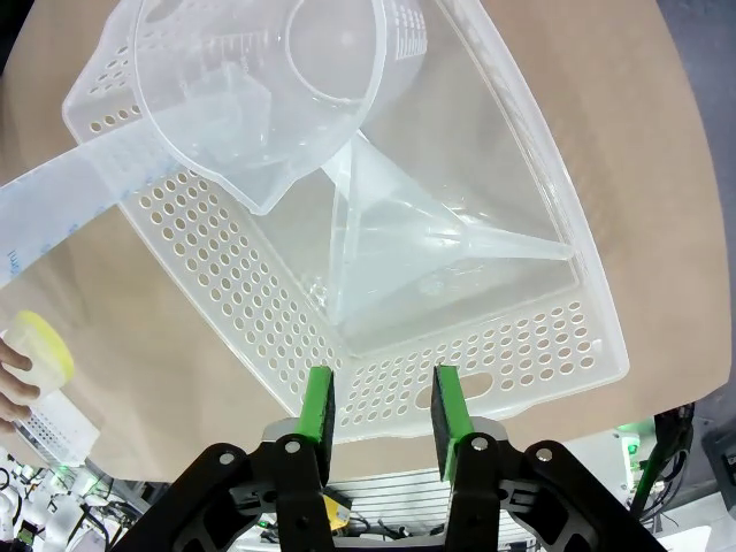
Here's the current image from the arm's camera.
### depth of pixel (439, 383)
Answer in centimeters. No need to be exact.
Roughly 13 cm.

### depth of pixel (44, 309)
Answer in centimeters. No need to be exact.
Roughly 46 cm.

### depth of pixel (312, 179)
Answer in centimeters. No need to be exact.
Roughly 26 cm.

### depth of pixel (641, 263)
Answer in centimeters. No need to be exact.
Roughly 23 cm.

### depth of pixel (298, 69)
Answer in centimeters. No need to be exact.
Roughly 22 cm.

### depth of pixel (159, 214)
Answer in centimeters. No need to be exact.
Roughly 23 cm.

